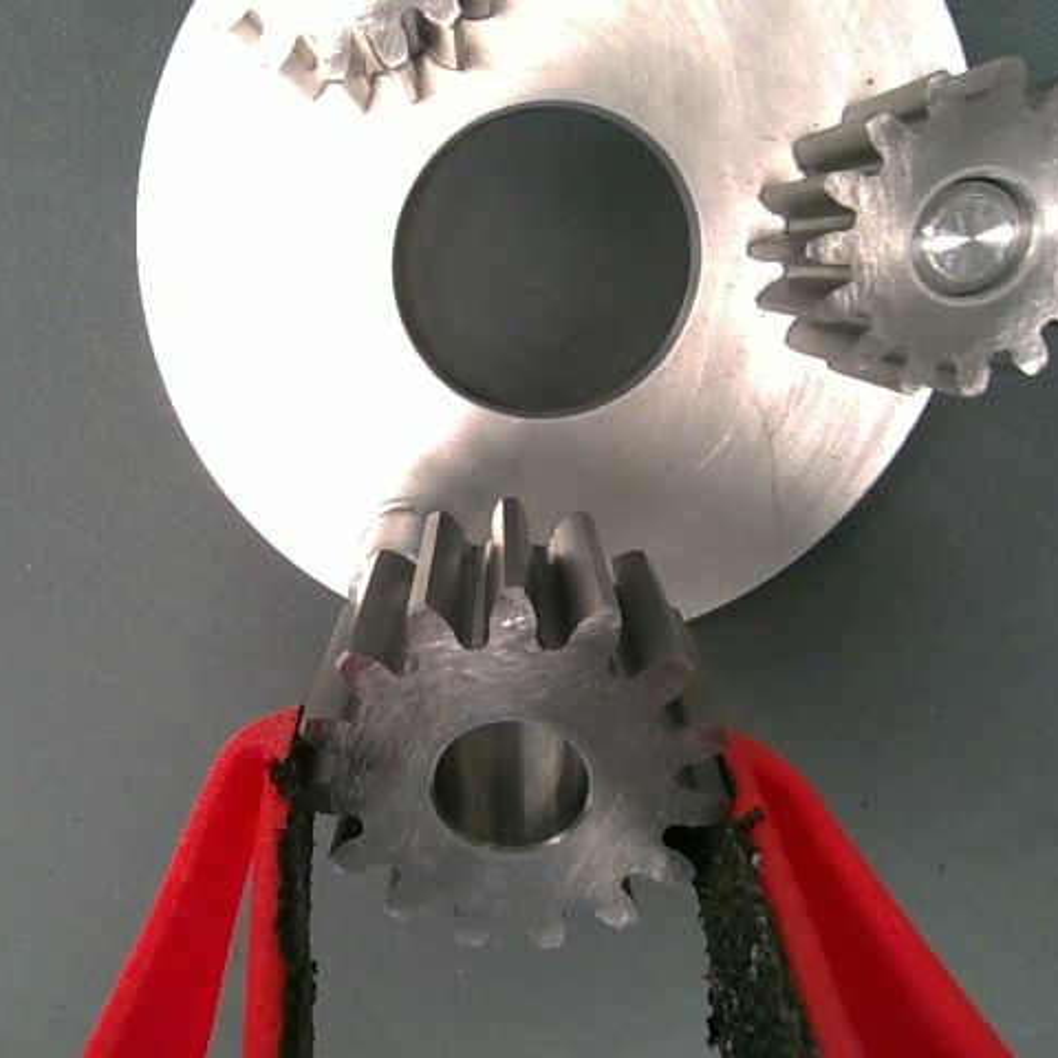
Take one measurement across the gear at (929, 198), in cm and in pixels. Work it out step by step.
Actual size ~ 3.8 cm
Edges: (929, 78), (929, 384)
Apparent size = 384 - 78 = 306 px
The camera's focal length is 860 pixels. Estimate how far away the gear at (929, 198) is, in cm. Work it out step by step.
Distance from the camera = focal length * actual size / apparent size = 860 * 3.8 / 306 = 10.7 cm
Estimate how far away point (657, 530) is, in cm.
15.0
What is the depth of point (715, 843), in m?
0.08
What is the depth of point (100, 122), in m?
0.14
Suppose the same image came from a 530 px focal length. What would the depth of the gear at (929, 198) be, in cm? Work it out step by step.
Distance from the camera = focal length * actual size / apparent size = 530 * 3.8 / 306 = 6.6 cm
